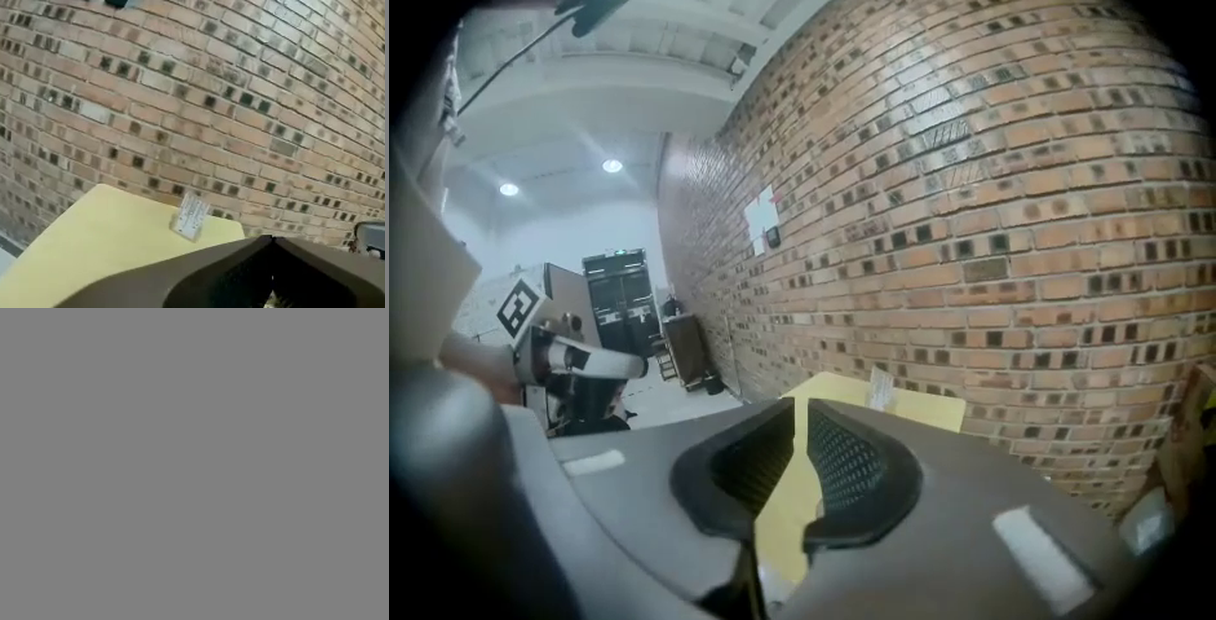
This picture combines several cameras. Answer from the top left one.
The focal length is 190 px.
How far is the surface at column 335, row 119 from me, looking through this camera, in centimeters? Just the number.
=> 63
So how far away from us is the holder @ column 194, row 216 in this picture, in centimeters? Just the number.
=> 62
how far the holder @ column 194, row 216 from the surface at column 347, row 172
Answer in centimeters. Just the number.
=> 74
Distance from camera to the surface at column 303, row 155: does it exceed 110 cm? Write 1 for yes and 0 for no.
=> 0
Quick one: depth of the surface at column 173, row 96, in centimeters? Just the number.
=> 68
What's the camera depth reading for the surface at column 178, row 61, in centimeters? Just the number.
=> 65
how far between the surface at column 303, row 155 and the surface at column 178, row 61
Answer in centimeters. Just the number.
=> 62
